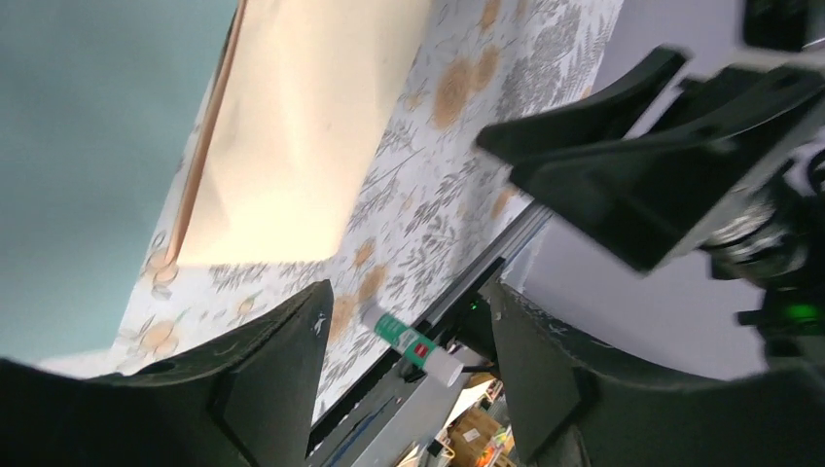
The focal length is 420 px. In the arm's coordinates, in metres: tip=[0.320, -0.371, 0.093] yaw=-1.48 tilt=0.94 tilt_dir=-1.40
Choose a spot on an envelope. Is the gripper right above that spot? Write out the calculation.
Envelope: at (319, 57)
Where the gripper would land: (261, 201)
Offset right in the picture: about 0.044 m
Offset up in the picture: about 0.048 m
Picture right, in the arm's axes = (cos(yaw), sin(yaw)) = (cos(-1.48), sin(-1.48)) = (0.091, -0.996)
Picture up, in the arm's axes = (-sin(yaw), cos(yaw)) = (0.996, 0.091)
Move = offset right * picture right + offset up * picture up = 0.044 * (0.091, -0.996) + 0.048 * (0.996, 0.091) = (0.052, -0.039) m
Goal = tip + move = (0.320, -0.371) + (0.052, -0.039) = (0.372, -0.410) m
Length of the move = sqrt(0.052^2 + (-0.039)^2) = 0.065 m
Lined up (within 0.02 m)? 0.065 >= 0.02, so no
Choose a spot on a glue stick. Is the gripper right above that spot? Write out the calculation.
Glue stick: at (411, 344)
Where the gripper would land: (261, 201)
Offset right in the picture: about 0.052 m
Offset up in the picture: about -0.153 m
Picture right, in the arm's axes = (cos(yaw), sin(yaw)) = (cos(-1.48), sin(-1.48)) = (0.091, -0.996)
Picture up, in the arm's axes = (-sin(yaw), cos(yaw)) = (0.996, 0.091)
Move = offset right * picture right + offset up * picture up = 0.052 * (0.091, -0.996) + (-0.153) * (0.996, 0.091) = (-0.148, -0.066) m
Goal = tip + move = (0.320, -0.371) + (-0.148, -0.066) = (0.172, -0.437) m
Length of the move = sqrt((-0.148)^2 + (-0.066)^2) = 0.162 m
Lined up (within 0.02 m)? 0.162 >= 0.02, so no
